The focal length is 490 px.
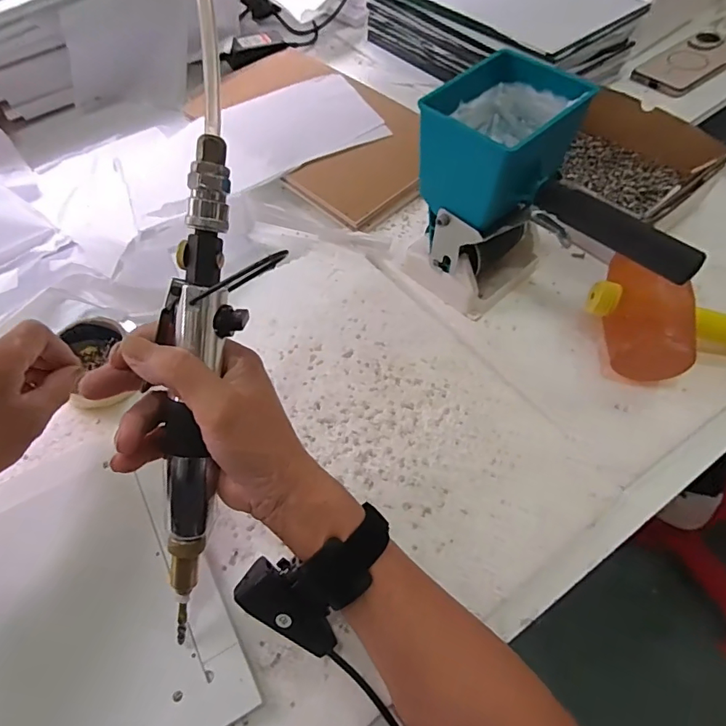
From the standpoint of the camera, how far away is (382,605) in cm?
28.4

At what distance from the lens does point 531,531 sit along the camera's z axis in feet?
1.262

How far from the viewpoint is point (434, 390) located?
45.5 cm

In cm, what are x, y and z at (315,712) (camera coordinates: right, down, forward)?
(-3.2, 23.8, 31.7)

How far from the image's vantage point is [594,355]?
469 mm

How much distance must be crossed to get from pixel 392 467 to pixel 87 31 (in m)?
0.771

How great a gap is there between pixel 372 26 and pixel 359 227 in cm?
50.5

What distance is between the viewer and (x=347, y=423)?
438mm

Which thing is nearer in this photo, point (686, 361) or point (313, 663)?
point (313, 663)

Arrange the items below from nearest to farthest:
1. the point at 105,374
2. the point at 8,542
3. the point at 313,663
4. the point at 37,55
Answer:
the point at 105,374
the point at 313,663
the point at 8,542
the point at 37,55

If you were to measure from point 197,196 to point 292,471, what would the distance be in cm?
16.2

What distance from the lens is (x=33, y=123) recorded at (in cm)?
79.2

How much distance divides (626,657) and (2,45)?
170.9 centimetres

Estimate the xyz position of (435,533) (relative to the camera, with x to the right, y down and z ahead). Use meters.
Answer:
(0.057, 0.136, 0.384)

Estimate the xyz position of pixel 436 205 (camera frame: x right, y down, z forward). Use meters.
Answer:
(0.064, -0.137, 0.443)

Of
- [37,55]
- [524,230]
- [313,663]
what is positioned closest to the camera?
[313,663]

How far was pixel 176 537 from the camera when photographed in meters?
0.298

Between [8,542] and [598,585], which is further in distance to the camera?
[598,585]

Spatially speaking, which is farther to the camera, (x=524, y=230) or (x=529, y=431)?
(x=524, y=230)

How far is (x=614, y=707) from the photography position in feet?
3.798

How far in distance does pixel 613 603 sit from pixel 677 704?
0.225 metres

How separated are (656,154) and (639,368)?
0.315 m

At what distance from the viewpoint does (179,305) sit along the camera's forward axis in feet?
0.891
